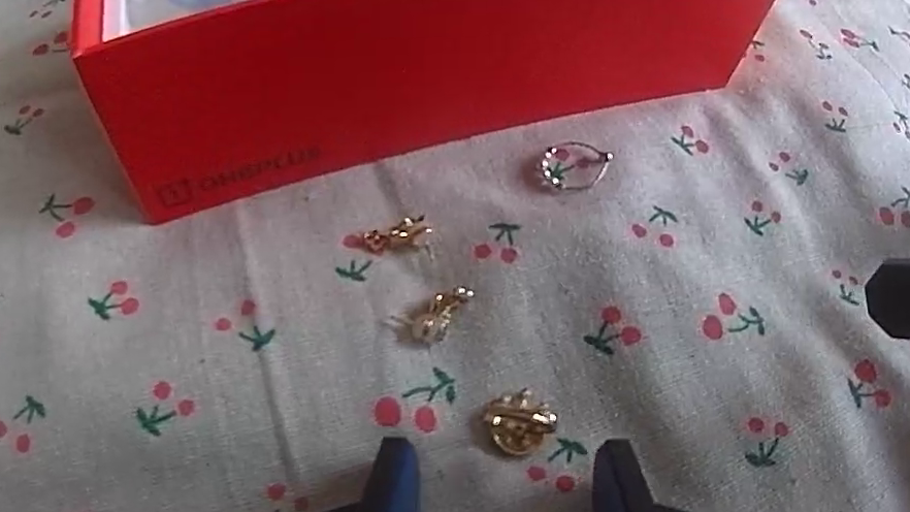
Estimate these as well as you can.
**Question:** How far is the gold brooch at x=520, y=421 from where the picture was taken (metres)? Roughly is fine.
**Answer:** 0.13

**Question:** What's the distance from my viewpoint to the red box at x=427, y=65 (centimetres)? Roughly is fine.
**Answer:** 13

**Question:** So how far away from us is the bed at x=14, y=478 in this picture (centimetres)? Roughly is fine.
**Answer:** 10

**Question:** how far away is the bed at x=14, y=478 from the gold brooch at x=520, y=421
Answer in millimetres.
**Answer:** 112

